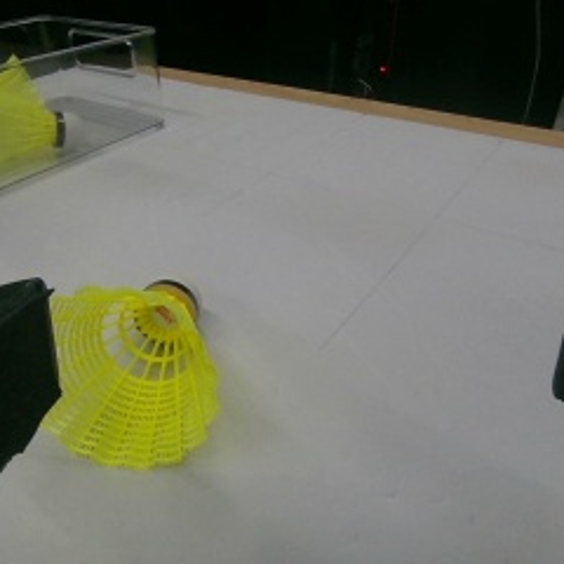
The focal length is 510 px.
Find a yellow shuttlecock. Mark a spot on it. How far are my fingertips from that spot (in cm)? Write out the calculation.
Where the fingertips would meet: at (302, 311), depth ≈ 11.2 cm
Yellow shuttlecock: at (132, 412), depth ≈ 18.5 cm
Forward = object depth - fingertip depth = 18.5 - 11.2 = 7.3 cm
Right of the fingertips ≈ -5.6 cm
Down from the fingertips ≈ 4.1 cm
Straight-line distance = sqrt(forward^2 + right^2 + down^2) = sqrt(7.3^2 + (-5.6)^2 + 4.1^2) = 10.1 cm
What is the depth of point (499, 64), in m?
1.394
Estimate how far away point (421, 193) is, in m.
0.325
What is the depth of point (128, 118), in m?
0.407
